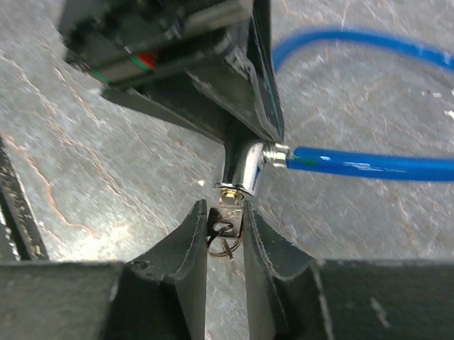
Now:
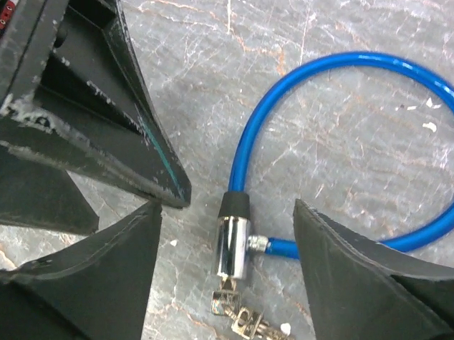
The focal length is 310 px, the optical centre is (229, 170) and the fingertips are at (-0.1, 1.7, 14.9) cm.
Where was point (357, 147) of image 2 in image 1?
[381, 122]
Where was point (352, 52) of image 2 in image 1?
[390, 32]
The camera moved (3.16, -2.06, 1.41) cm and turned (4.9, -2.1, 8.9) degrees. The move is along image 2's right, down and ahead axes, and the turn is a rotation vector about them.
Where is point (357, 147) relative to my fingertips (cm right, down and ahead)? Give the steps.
Match in image 1: (381, 122)
Lens distortion: small
Without the rotation = (381, 122) rotated by (-4.9, 2.1, -8.9) degrees = (386, 124)
Parallax in x = 386 - 357 = 29 px
Pixels from centre = 386 - 229 = 157 px
Depth = (focal length * move right - pixels from centre * move ahead) / parallax = (310 * 3.16 - 157 * 1.41) / 29 = (979.6 - 221.37) / 29 = 758.23 / 29 = 26.1 cm
Right of the camera = (x - centre x) * depth / focal length = (357 - 229) * 26.1 / 310 = 10.8 cm
Down from the camera = (y - centre y) * depth / focal length = (147 - 170) * 26.1 / 310 = -1.9 cm
Offset = (right, down, depth) - fingertips = (10.8, -1.9, 26.1) - (-0.1, 1.7, 14.9) = (10.9, -3.6, 11.2) cm
Between the fingers? no
